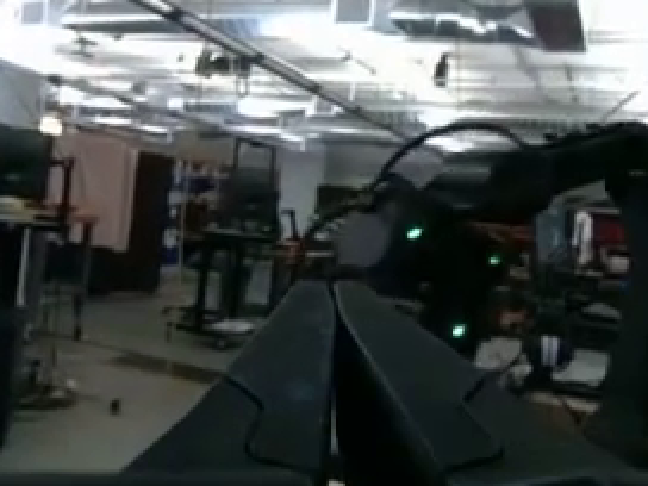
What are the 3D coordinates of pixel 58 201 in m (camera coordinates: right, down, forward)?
(-1.690, -0.265, 4.791)

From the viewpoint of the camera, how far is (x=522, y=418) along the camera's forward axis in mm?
69

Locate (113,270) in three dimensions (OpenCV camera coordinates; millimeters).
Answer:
(-1600, 204, 5776)

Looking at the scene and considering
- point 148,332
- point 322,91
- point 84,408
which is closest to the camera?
point 84,408

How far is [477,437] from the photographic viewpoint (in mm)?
66

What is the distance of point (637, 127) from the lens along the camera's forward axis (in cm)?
69.7

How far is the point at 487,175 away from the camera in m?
0.59

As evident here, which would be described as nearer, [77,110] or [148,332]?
[77,110]

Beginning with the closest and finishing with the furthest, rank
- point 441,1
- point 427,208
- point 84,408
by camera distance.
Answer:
point 427,208 < point 84,408 < point 441,1

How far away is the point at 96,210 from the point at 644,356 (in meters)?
5.06

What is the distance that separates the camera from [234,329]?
6.26 metres

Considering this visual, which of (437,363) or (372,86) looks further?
(372,86)

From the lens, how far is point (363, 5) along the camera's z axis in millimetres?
4913

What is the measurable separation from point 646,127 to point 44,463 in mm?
3339

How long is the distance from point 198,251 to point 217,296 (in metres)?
0.47

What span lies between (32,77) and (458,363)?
560.8cm

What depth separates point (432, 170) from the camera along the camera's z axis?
1.949 feet

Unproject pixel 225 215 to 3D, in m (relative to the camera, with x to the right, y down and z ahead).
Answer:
(-0.726, -0.204, 5.598)

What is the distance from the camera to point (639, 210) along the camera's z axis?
0.74 meters

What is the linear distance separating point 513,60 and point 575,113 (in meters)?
0.59

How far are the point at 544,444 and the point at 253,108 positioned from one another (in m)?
5.56

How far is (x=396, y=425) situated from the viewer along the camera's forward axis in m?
0.07

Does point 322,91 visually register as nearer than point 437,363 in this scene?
No
